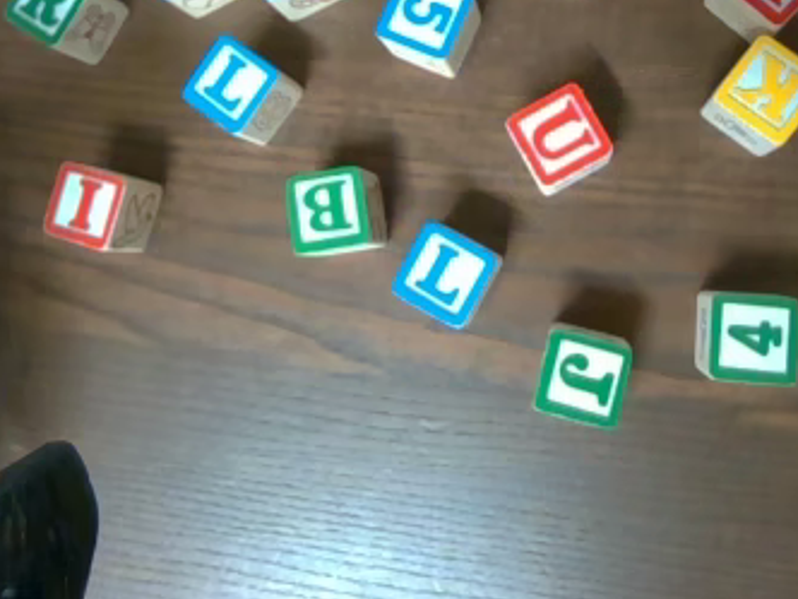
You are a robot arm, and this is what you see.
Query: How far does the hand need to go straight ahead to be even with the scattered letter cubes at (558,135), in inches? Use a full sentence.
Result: For the fingertips to be even with the scattered letter cubes at (558,135), the arm must advance 7.9in.
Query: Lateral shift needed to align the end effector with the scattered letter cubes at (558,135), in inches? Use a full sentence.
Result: To line the gripper up with the scattered letter cubes at (558,135), it needs to move 1.4in right.
